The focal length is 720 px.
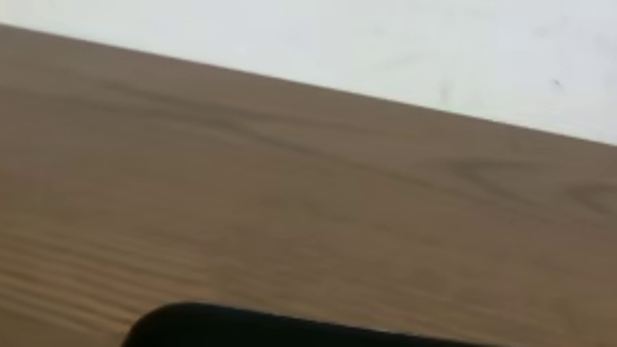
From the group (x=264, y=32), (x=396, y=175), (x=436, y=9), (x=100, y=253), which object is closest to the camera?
(x=100, y=253)

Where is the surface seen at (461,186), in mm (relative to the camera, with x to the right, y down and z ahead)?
(108, 10, 499)

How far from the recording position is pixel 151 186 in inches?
18.46

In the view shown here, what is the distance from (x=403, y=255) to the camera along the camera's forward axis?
42.5 cm

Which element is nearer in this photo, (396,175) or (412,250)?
(412,250)

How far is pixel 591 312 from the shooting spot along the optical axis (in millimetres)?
390

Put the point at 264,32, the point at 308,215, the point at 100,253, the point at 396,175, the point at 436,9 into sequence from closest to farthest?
the point at 100,253 → the point at 308,215 → the point at 396,175 → the point at 436,9 → the point at 264,32

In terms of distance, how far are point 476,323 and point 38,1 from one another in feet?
1.632

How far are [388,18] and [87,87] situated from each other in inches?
9.76

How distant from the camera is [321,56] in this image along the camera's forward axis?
2.017 feet

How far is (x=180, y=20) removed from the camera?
63.6 cm

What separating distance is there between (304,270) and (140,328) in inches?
5.13

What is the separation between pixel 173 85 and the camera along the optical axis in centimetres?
60.9

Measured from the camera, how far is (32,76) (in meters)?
0.603

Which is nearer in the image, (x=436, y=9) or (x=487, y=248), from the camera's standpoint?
(x=487, y=248)

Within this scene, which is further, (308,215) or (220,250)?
(308,215)

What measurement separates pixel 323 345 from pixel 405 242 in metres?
0.148

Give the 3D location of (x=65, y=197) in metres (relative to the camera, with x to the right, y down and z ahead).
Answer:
(-0.148, 0.015, 0.451)

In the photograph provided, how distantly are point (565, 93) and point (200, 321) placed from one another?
0.392 meters

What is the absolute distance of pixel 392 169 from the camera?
0.514 metres

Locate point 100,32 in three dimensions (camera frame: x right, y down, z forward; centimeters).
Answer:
(-18.5, -12.6, 66.2)

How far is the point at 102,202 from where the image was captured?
1.473 ft

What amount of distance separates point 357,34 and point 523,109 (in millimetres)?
151
